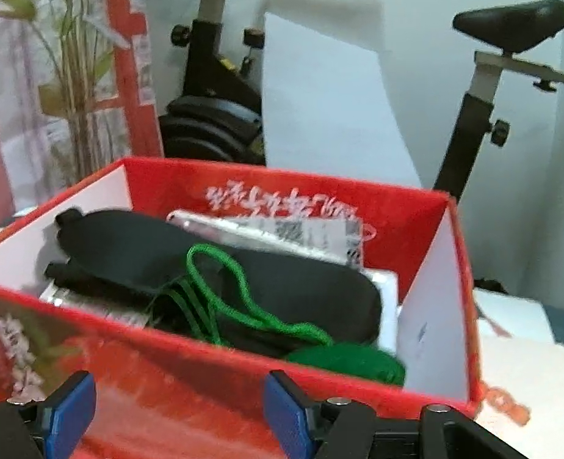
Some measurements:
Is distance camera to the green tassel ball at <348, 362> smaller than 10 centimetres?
No

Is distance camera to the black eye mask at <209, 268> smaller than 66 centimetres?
Yes

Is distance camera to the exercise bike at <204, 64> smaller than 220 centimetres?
Yes

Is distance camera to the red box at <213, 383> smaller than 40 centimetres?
Yes

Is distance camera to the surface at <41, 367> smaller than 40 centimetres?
Yes

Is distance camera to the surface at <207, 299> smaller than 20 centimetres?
No

